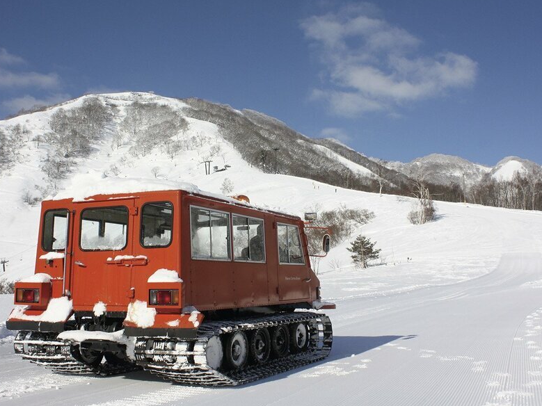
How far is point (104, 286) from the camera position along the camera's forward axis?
23.4 ft

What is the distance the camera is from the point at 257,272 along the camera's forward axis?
27.7 feet

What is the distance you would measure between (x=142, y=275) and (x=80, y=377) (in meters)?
2.11

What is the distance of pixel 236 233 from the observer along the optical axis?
26.3ft

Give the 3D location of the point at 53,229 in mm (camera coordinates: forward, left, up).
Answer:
(7745, 3275, -395)

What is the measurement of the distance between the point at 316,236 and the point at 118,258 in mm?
39998

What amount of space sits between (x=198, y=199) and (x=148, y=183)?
73cm

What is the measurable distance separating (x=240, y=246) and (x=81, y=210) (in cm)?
242

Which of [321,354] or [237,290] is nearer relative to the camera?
[237,290]

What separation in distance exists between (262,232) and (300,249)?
5.62 ft

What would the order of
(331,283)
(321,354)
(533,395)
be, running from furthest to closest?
(331,283) → (321,354) → (533,395)

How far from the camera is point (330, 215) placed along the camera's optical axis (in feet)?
230

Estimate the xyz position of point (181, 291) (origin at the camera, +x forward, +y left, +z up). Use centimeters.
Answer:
(636, 112, -111)

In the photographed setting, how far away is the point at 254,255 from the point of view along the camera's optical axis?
844 centimetres

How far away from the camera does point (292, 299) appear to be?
9684 mm

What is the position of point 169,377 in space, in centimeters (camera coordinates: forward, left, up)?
(702, 140, -241)

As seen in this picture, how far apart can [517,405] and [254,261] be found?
14.2 feet

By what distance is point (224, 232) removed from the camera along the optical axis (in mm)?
7673

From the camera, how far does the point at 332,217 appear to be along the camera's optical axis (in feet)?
229

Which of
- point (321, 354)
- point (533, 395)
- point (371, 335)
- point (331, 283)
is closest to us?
point (533, 395)

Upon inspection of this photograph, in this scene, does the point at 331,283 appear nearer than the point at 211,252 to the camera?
No

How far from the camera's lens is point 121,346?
671cm

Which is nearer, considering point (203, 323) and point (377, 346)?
point (203, 323)
